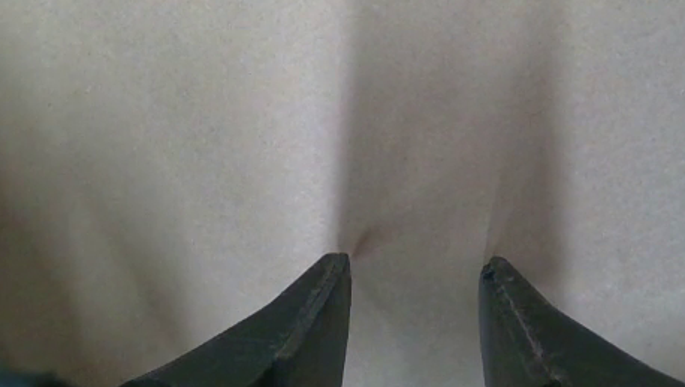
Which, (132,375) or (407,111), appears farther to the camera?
(132,375)

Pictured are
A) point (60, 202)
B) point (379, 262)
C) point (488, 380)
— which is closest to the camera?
point (488, 380)

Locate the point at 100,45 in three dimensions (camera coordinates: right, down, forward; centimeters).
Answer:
(-5.8, -3.6, 16.5)

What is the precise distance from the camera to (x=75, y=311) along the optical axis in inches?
7.37

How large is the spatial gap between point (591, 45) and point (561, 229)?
4.1 cm

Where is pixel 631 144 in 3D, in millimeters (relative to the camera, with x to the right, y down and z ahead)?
(62, -11, 132)

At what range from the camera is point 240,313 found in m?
0.172

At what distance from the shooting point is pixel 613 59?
129 mm

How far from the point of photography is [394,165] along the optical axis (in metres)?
0.149

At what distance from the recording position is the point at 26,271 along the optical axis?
18.9cm

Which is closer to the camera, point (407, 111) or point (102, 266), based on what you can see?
point (407, 111)

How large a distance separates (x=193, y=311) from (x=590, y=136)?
11.0 centimetres

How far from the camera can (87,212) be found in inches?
7.01

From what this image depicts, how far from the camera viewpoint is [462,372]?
6.17 inches

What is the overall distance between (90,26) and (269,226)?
6.5cm

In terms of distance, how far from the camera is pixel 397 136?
148 millimetres

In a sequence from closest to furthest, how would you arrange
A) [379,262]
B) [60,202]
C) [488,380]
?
[488,380] < [379,262] < [60,202]

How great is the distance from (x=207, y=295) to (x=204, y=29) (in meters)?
0.067

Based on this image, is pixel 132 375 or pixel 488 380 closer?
pixel 488 380

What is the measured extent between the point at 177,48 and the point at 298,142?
37 mm

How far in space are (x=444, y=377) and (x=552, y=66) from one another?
0.079m

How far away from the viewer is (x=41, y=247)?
0.185m

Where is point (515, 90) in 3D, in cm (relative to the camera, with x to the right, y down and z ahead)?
(3.8, -2.2, 13.7)
